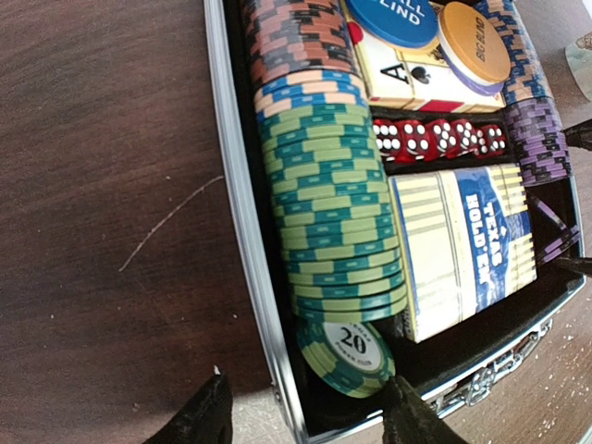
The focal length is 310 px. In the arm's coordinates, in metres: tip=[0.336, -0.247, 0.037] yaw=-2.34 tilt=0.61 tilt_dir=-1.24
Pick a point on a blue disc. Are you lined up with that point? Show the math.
Blue disc: at (405, 23)
Going straight down, the gripper lands at: (303, 388)
Error right in the picture ≈ 0.041 m
Error up in the picture ≈ 0.144 m
Picture right, in the arm's axes = (cos(yaw), sin(yaw)) = (cos(-2.34), sin(-2.34)) = (-0.696, -0.718)
Picture up, in the arm's axes = (-sin(yaw), cos(yaw)) = (0.718, -0.696)
Move = error right · picture right + error up · picture up = 0.041 · (-0.696, -0.718) + 0.144 · (0.718, -0.696) = (0.075, -0.130) m
Target = tip + move = (0.336, -0.247) + (0.075, -0.130) = (0.411, -0.377) m
Length of the move = √(0.075² + (-0.130)²) = 0.150 m
Lined up (within 0.02 m)? 0.150 ≥ 0.02, so no
